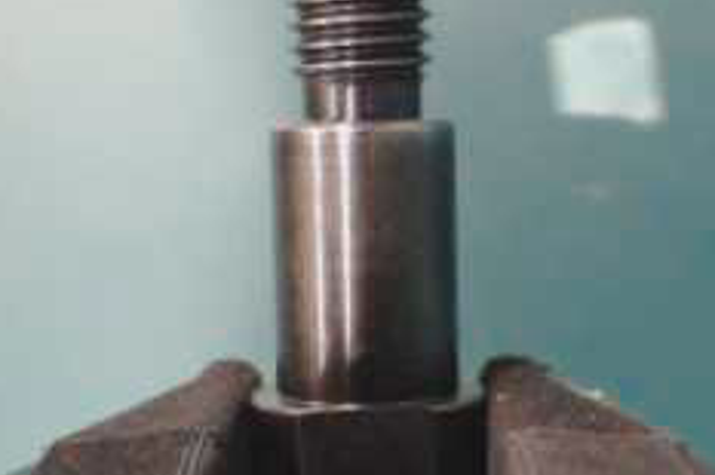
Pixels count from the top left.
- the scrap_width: 1.4 centimeters
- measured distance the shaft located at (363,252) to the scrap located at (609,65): 10.2 centimeters
